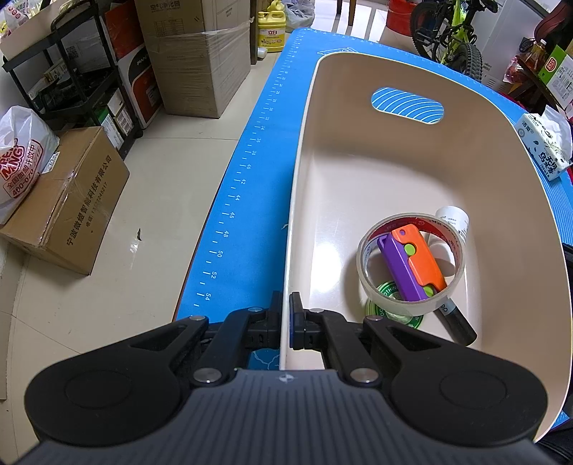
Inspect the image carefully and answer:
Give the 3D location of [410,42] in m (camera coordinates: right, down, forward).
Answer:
(0.907, -1.409, 1.432)

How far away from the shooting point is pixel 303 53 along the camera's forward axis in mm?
381

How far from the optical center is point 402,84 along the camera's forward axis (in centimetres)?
20.4

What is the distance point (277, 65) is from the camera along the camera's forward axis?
1.174 feet

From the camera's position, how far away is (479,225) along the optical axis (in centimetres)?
22.9

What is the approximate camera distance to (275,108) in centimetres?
30.7

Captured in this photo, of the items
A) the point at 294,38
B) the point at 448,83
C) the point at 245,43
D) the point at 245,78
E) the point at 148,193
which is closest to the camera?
the point at 448,83

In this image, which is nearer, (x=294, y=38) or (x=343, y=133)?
(x=343, y=133)

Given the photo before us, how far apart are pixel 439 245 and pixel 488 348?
0.374ft

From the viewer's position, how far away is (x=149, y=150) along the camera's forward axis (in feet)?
2.812

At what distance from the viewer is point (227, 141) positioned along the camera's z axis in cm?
88.5

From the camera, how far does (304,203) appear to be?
24.1cm

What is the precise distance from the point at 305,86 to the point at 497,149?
0.260 m

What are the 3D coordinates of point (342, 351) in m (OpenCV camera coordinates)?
(0.015, 0.032, 0.068)

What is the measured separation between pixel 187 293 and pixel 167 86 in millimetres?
911

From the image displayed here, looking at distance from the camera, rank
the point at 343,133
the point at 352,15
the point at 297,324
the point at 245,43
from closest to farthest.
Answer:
the point at 297,324, the point at 343,133, the point at 245,43, the point at 352,15

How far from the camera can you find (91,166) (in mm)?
585

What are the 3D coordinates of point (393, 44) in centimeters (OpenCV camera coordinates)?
(73.6, -131.6, 140.8)

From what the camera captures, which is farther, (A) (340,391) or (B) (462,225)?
(B) (462,225)

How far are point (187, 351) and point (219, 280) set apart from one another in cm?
14.7

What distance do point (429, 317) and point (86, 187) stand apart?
0.807 m

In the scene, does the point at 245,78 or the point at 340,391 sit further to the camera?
the point at 245,78

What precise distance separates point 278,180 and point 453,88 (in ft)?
0.660
